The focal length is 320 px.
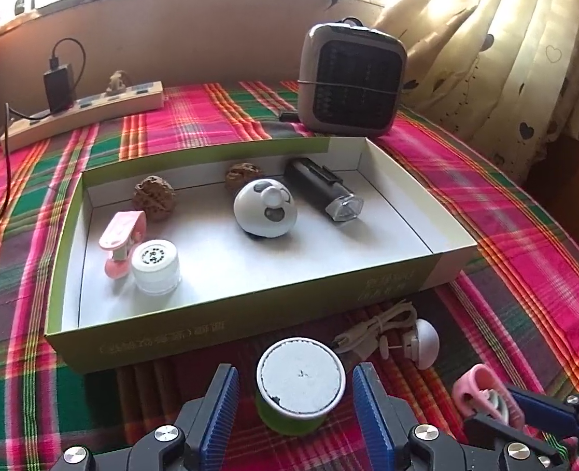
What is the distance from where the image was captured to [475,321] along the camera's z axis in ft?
0.586

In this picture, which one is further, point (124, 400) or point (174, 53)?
point (174, 53)

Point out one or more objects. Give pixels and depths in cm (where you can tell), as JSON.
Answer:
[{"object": "white cap", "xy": [155, 266], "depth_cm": 15.5}, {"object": "white cable", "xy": [372, 329]}, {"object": "black flashlight", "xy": [323, 189], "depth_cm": 22.6}, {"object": "small heater", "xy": [349, 87], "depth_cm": 32.1}, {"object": "green-sided box", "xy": [170, 336], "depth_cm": 12.7}, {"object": "power strip", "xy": [87, 111], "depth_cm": 35.0}]

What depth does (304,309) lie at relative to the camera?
0.494ft

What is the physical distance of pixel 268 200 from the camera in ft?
0.672

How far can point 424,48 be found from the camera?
19.74 inches

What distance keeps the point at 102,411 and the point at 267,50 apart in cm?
62.9

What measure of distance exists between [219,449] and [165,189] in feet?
0.551

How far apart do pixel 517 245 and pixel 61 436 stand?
37.5 centimetres

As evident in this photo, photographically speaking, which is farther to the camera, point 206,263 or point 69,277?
point 206,263

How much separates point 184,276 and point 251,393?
7.9 cm

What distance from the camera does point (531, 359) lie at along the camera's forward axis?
0.158 metres

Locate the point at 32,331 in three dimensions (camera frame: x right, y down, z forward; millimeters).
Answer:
(-151, 48, 136)

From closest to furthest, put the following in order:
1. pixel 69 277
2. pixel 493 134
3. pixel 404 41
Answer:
pixel 69 277 < pixel 404 41 < pixel 493 134

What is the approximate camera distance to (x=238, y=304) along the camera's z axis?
129 mm

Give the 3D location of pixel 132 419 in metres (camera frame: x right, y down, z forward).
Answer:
(-0.072, 0.080, 0.113)

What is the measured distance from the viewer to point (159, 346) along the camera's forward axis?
0.420ft

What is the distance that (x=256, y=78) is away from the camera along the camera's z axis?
22.92 inches
